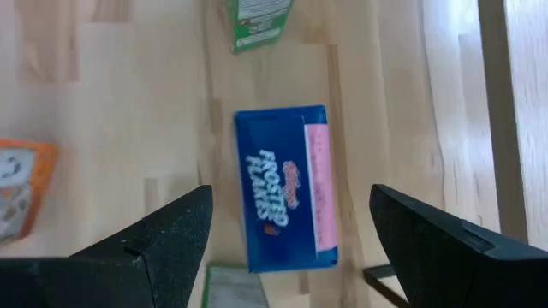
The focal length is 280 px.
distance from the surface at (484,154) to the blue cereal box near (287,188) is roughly 26.4 cm
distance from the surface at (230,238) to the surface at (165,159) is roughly 8.5 cm
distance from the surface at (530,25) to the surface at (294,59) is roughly 16.4 cm
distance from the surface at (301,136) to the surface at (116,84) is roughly 18.1 cm
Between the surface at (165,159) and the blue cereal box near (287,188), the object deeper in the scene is the surface at (165,159).
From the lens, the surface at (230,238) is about 23.4 cm away.
